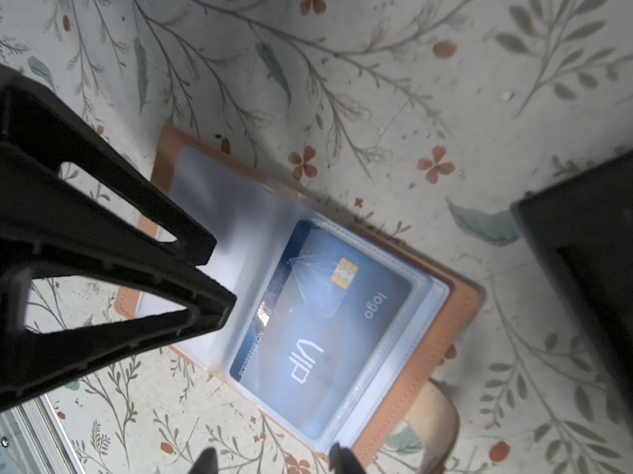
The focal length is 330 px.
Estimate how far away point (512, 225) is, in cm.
12.1
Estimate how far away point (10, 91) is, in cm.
8.9
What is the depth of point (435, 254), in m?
0.13
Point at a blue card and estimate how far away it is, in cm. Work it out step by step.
Position in the image: (335, 296)
Opposite edges: (265, 404), (358, 249)
Apparent size = sqrt((358 - 265)**2 + (404 - 249)**2) = 181 px
Real size ~ 8.5 cm
Depth = focal length * real size / apparent size = 330 * 8.5 / 181 = 15.5 cm
